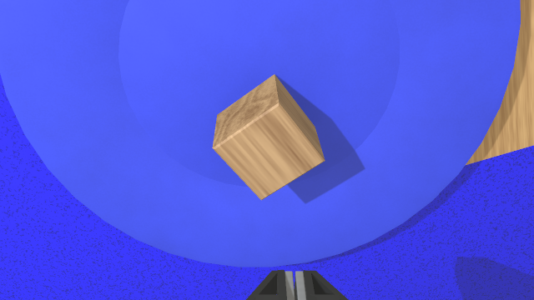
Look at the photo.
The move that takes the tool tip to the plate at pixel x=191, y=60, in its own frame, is 0.044 m left, 0.029 m up and 0.121 m forward.
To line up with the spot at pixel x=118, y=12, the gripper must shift left.
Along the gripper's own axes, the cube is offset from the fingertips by 0.006 m left, 0.003 m up and 0.085 m forward.
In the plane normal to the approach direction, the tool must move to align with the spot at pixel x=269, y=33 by 0.005 m left and 0.042 m up.
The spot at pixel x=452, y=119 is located 0.148 m from the end effector's fingertips.
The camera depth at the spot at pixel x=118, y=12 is 0.204 m.
